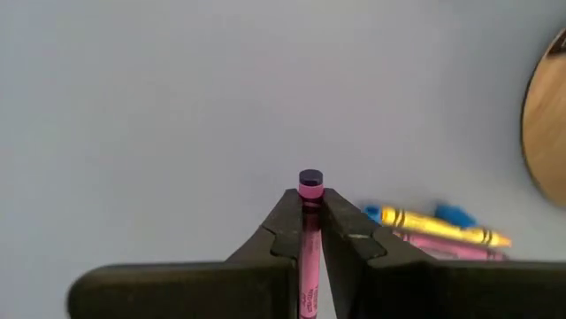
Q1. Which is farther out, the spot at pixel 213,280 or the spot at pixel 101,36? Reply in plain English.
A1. Of the spot at pixel 213,280 and the spot at pixel 101,36, the one with the larger depth is the spot at pixel 101,36.

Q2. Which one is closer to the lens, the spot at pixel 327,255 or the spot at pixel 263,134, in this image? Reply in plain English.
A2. Comparing the spot at pixel 327,255 and the spot at pixel 263,134, the smaller distance from the camera belongs to the spot at pixel 327,255.

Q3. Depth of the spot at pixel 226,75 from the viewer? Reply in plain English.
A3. The spot at pixel 226,75 has a depth from the camera of 15.2 cm.

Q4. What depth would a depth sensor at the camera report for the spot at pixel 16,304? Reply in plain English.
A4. Looking through the camera, the spot at pixel 16,304 is about 15.4 cm away.

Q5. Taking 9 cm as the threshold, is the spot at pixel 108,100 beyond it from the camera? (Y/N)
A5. Y

